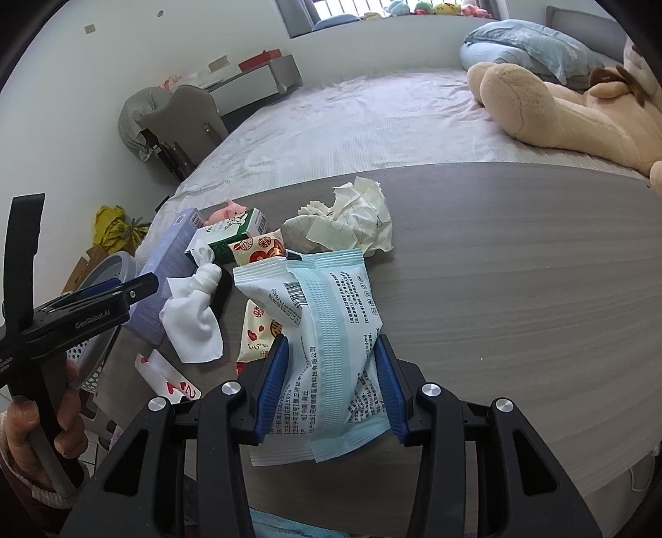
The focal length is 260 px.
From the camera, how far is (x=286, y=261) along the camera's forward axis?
0.413ft

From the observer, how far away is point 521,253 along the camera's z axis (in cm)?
14.8

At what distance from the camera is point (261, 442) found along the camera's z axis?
0.063m

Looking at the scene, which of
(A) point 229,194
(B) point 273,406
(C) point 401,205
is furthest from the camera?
(A) point 229,194

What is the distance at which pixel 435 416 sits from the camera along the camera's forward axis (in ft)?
0.205

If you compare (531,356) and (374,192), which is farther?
(374,192)

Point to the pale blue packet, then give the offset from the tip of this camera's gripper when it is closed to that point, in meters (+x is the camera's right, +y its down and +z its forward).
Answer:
[331, 331], offset (-0.001, -0.014, -0.025)

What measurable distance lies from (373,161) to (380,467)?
480mm

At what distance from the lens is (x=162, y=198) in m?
1.447

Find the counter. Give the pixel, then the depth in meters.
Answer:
[517,269], 0.143 meters

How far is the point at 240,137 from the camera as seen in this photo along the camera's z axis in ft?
2.929

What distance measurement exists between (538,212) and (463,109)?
2.016 feet

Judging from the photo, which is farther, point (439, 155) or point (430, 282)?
point (439, 155)

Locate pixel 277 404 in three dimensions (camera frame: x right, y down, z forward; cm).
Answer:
(-2.1, 4.9, 8.7)

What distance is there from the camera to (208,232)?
231mm

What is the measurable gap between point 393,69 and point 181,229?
1634 mm

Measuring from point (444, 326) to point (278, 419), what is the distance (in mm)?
105

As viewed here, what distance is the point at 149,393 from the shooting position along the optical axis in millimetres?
167

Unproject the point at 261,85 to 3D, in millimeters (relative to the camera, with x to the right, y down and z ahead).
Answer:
(-377, -1027, 1041)
